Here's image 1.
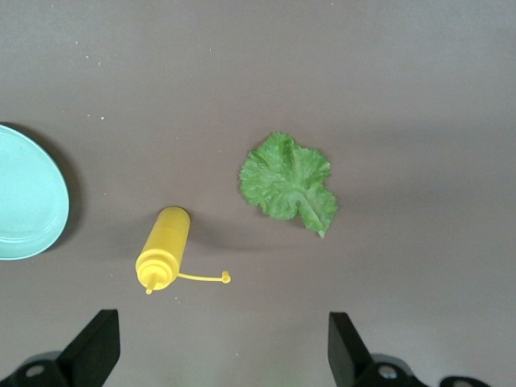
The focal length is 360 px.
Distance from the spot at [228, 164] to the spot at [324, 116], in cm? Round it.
about 15 centimetres
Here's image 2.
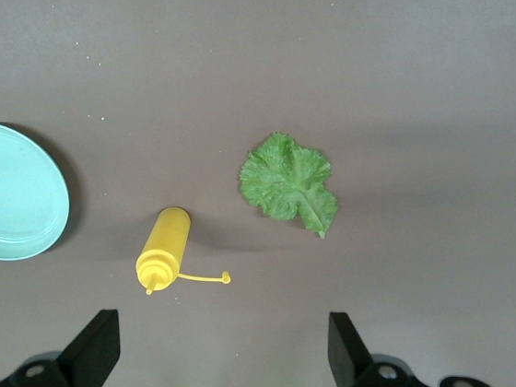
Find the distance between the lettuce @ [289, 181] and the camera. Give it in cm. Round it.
about 50 centimetres
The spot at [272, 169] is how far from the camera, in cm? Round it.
about 49 centimetres
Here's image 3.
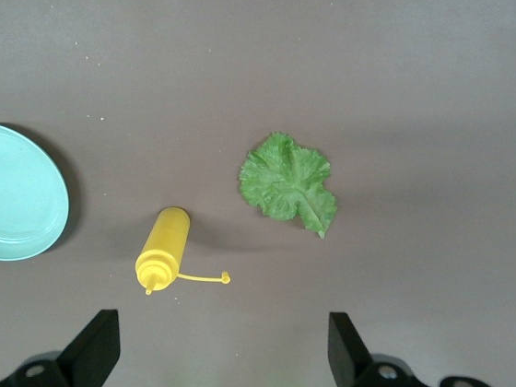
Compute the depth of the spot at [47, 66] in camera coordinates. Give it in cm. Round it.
about 44 centimetres
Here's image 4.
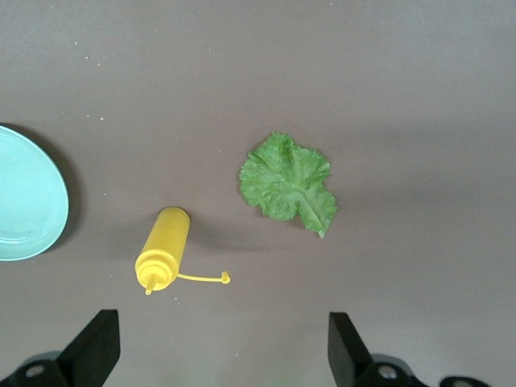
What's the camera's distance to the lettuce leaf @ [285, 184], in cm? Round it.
about 50 centimetres
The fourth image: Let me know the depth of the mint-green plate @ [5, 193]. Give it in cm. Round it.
about 49 centimetres
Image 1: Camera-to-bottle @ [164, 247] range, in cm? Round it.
about 40 centimetres
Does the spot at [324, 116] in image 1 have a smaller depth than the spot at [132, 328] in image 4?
yes
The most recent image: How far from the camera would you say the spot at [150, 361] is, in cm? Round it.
about 61 centimetres
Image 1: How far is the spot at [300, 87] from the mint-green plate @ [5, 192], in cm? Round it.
about 44 centimetres
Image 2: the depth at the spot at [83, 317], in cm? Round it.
about 57 centimetres
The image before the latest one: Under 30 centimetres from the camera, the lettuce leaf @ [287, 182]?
no
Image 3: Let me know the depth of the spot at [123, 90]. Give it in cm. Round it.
about 46 centimetres
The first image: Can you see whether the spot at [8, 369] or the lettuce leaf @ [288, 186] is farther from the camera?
the spot at [8, 369]
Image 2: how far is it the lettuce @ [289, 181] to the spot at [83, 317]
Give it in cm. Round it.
about 40 centimetres
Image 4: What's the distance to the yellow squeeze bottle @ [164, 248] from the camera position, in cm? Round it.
about 40 centimetres
